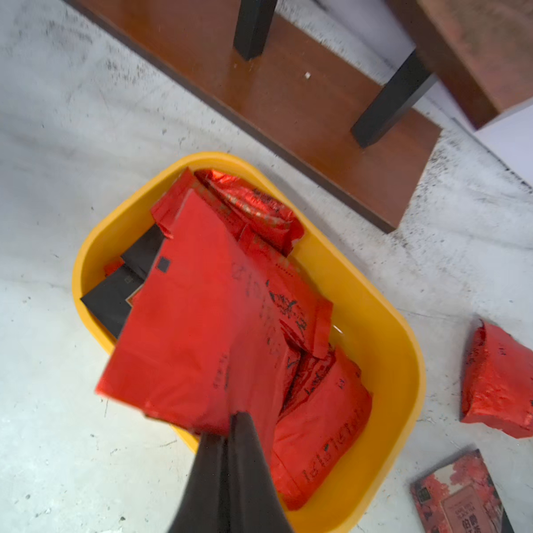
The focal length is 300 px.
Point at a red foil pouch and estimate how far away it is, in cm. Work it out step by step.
Position in the image: (504, 389)
Opposite edges: (491, 427), (516, 341)
Span in pixels = sqrt((516 - 491)^2 + (427 - 341)^2) = 90 px
Physical span ≈ 7.9 cm
Distance from the camera = focal length * physical span / span in pixels = 300 * 7.9 / 90 = 26.3 cm
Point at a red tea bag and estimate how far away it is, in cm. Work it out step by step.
Position in the image: (273, 220)
Opposite edges: (210, 169), (298, 240)
Span in pixels = sqrt((298 - 210)^2 + (240 - 169)^2) = 113 px
Physical span ≈ 8.9 cm
Distance from the camera = focal length * physical span / span in pixels = 300 * 8.9 / 113 = 23.6 cm
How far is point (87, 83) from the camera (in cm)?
30.9
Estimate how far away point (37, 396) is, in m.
0.230
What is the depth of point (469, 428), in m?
0.281
